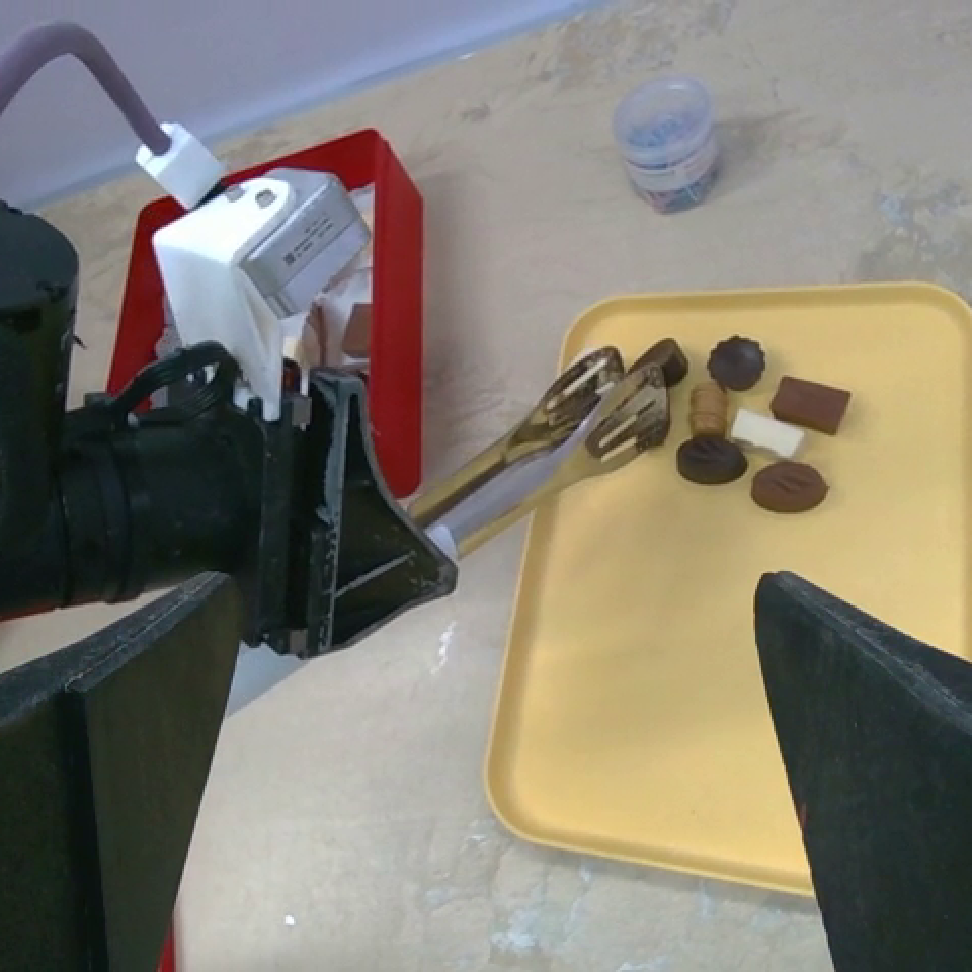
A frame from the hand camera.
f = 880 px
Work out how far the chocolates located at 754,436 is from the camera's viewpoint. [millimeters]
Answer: 446
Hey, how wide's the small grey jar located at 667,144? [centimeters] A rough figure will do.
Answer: 5
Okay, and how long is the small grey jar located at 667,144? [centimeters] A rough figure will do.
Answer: 7
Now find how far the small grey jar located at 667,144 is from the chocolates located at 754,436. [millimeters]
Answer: 189
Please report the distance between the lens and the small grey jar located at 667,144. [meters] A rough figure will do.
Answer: 0.51
